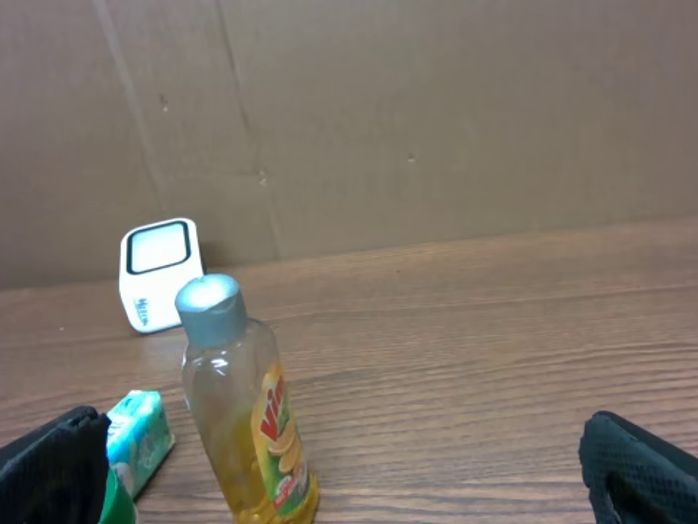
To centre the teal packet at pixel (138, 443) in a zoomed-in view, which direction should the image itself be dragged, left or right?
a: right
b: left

a

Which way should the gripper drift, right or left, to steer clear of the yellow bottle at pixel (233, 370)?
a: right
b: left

a

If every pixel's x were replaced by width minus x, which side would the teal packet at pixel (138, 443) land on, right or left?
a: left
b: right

b

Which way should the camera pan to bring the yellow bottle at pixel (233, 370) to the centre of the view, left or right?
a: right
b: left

b

